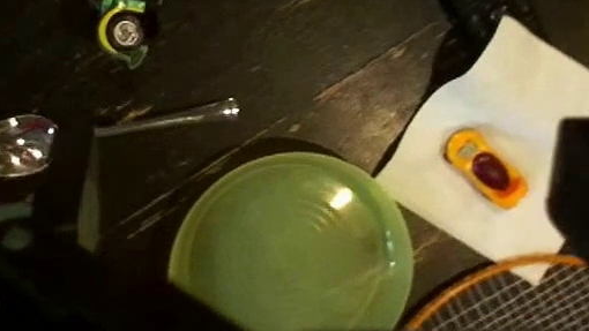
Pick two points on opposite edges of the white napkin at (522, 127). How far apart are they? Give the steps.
True size: about 15.8 cm
Opposite edges: (451, 234), (568, 59)
Size in the image = sqrt((568 - 451)^2 + (234 - 59)^2) = 211 px
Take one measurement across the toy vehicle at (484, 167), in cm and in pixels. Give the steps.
True size: about 7.3 cm
Opposite edges: (451, 134), (518, 201)
Size in the image = sqrt((518 - 451)^2 + (201 - 134)^2) = 95 px
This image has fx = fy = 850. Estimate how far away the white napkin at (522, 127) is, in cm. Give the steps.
Depth = focal length * true size / size in the image = 850 * 15.8 / 211 = 63.6 cm
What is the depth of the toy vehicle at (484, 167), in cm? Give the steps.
Depth = focal length * true size / size in the image = 850 * 7.3 / 95 = 65.3 cm
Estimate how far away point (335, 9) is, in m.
0.620
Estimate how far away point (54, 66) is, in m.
0.600
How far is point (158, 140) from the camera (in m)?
0.618
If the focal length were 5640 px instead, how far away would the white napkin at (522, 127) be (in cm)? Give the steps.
Depth = focal length * true size / size in the image = 5640 * 15.8 / 211 = 422.3 cm
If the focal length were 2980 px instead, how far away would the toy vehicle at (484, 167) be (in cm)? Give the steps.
Depth = focal length * true size / size in the image = 2980 * 7.3 / 95 = 229.0 cm
